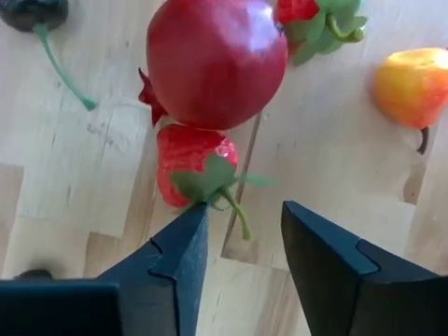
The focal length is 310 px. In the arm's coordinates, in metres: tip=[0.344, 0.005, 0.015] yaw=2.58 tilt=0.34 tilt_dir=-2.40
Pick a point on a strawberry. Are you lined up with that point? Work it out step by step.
Strawberry: at (194, 173)
Going straight down, the gripper lands at: (240, 207)
Error right in the image ≈ -0.020 m
Error up in the image ≈ 0.017 m
Image right, in the arm's axes = (cos(yaw), sin(yaw)) = (cos(2.58), sin(2.58)) = (-0.846, 0.533)
Image up, in the arm's axes = (-sin(yaw), cos(yaw)) = (-0.533, -0.846)
Move = error right × image right + error up × image up = -0.020 × (-0.846, 0.533) + 0.017 × (-0.533, -0.846) = (0.008, -0.025) m
Goal = tip + move = (0.344, 0.005) + (0.008, -0.025) = (0.352, -0.020) m
Distance to move = √(0.008² + (-0.025)²) = 0.026 m
Lined up (within 0.02 m)? 0.026 ≥ 0.02, so no
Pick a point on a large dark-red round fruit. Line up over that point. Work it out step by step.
Large dark-red round fruit: at (217, 57)
Going straight down, the gripper lands at: (240, 207)
Error right in the image ≈ -0.014 m
Error up in the image ≈ 0.049 m
Image right, in the arm's axes = (cos(yaw), sin(yaw)) = (cos(2.58), sin(2.58)) = (-0.846, 0.533)
Image up, in the arm's axes = (-sin(yaw), cos(yaw)) = (-0.533, -0.846)
Move = error right × image right + error up × image up = -0.014 × (-0.846, 0.533) + 0.049 × (-0.533, -0.846) = (-0.014, -0.049) m
Goal = tip + move = (0.344, 0.005) + (-0.014, -0.049) = (0.330, -0.044) m
Distance to move = √((-0.014)² + (-0.049)²) = 0.051 m
Lined up before the move (within 0.02 m)? 0.051 ≥ 0.02, so no
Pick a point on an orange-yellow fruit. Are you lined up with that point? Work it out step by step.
Orange-yellow fruit: at (418, 84)
Going straight down, the gripper lands at: (240, 207)
Error right in the image ≈ 0.065 m
Error up in the image ≈ 0.050 m
Image right, in the arm's axes = (cos(yaw), sin(yaw)) = (cos(2.58), sin(2.58)) = (-0.846, 0.533)
Image up, in the arm's axes = (-sin(yaw), cos(yaw)) = (-0.533, -0.846)
Move = error right × image right + error up × image up = 0.065 × (-0.846, 0.533) + 0.050 × (-0.533, -0.846) = (-0.082, -0.008) m
Goal = tip + move = (0.344, 0.005) + (-0.082, -0.008) = (0.262, -0.003) m
Distance to move = √((-0.082)² + (-0.008)²) = 0.082 m
Lined up (within 0.02 m)? 0.082 ≥ 0.02, so no
